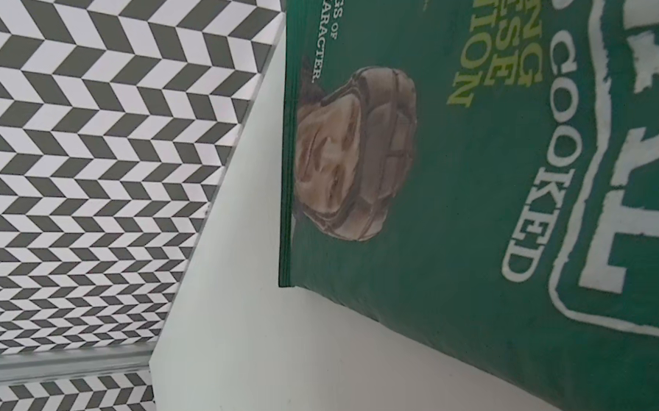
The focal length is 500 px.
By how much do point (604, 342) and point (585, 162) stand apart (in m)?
0.047

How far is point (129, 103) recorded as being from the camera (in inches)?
14.62

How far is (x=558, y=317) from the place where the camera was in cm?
15.2

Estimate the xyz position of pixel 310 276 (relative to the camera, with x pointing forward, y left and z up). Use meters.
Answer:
(0.276, 0.011, -0.038)

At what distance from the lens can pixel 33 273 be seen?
47.6 cm

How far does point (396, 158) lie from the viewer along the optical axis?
0.221 metres

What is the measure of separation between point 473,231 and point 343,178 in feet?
0.282

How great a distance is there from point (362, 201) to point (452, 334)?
0.075 m

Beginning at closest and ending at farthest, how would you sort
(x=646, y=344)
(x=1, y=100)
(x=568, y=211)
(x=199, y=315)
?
(x=646, y=344), (x=568, y=211), (x=1, y=100), (x=199, y=315)

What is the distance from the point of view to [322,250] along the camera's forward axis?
26.2 centimetres

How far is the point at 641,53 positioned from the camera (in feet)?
0.478

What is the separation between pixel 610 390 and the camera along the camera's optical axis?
140mm

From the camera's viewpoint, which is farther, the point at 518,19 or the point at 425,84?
the point at 425,84

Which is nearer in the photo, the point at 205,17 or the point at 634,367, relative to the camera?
the point at 634,367

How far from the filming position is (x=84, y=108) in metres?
0.360

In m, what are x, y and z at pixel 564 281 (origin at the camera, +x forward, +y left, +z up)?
(0.153, -0.066, -0.022)

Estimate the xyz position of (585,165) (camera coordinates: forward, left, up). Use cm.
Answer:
(15.5, -6.9, 0.8)

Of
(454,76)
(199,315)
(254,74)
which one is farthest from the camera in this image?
(199,315)

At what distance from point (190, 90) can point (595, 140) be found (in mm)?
299

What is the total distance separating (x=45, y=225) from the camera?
432mm

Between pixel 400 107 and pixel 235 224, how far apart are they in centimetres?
22.7

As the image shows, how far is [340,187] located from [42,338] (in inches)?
20.89
